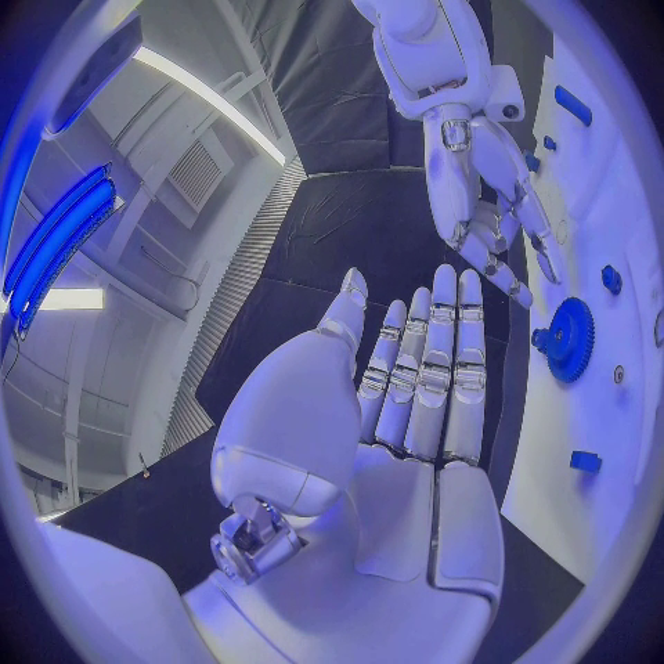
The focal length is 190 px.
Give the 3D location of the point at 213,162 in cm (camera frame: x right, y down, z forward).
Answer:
(-140.5, -158.2, 154.1)

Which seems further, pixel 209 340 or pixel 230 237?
pixel 230 237

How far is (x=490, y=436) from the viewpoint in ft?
1.517

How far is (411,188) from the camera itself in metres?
0.903

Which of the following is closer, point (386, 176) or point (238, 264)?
point (386, 176)

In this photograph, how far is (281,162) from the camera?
1.705 m

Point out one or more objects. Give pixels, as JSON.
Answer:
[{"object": "blue gear", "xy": [569, 339]}]

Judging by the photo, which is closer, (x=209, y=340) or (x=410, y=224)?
(x=410, y=224)

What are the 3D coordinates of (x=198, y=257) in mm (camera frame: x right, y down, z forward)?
(-1395, -615, 1544)

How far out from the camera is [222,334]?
1.153m

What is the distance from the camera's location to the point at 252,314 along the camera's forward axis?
3.303 ft

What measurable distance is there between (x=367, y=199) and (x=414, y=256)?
1.479 feet

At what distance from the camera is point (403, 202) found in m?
0.883

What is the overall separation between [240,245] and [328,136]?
104.4 centimetres

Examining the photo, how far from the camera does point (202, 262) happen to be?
1530 mm

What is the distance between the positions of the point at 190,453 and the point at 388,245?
1.109 metres

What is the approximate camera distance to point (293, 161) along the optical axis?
1742 mm

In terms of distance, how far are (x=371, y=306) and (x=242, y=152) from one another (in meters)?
2.503
